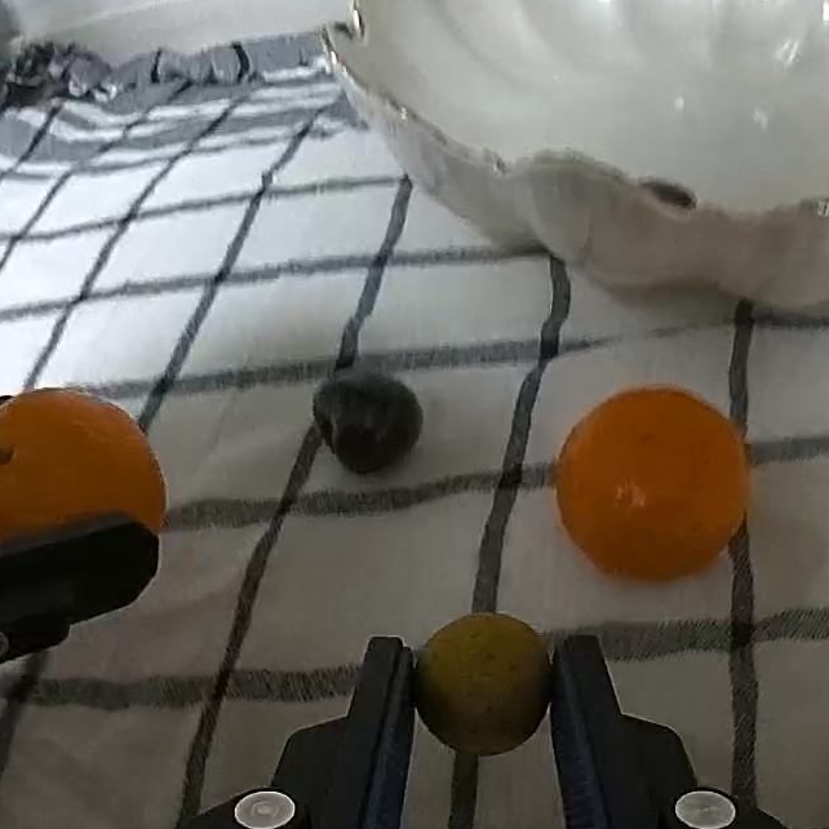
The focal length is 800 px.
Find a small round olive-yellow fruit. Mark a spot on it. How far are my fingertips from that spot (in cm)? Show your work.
Where the fingertips would meet: pixel (488, 663), depth: about 12.9 cm
Small round olive-yellow fruit: pixel (481, 683), depth: about 11.6 cm
Forward = object depth - fingertip depth = 11.6 - 12.9 = -1.3 cm
Right of the fingertips: about -0.1 cm
Down from the fingertips: about -0.1 cm
Straight-line distance = sqrt(forward^2 + right^2 + down^2) = sqrt((-1.3)^2 + (-0.1)^2 + (-0.1)^2) = 1.3 cm
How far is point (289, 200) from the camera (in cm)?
30.6
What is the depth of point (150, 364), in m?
0.252
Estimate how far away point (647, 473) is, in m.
0.170
